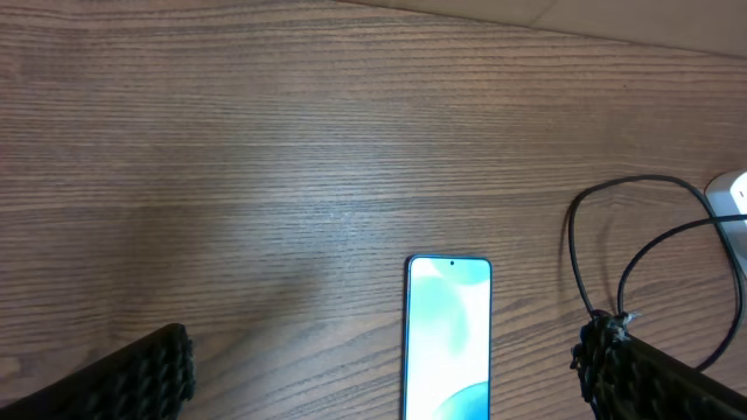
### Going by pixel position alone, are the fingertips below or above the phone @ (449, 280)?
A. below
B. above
A.

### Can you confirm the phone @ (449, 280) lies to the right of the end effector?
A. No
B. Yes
B.

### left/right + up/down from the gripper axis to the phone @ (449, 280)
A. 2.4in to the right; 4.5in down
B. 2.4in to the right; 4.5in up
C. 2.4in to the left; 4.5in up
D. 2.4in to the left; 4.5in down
A.

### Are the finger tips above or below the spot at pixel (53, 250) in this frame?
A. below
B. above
A.

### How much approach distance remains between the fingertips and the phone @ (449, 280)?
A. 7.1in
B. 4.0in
A.

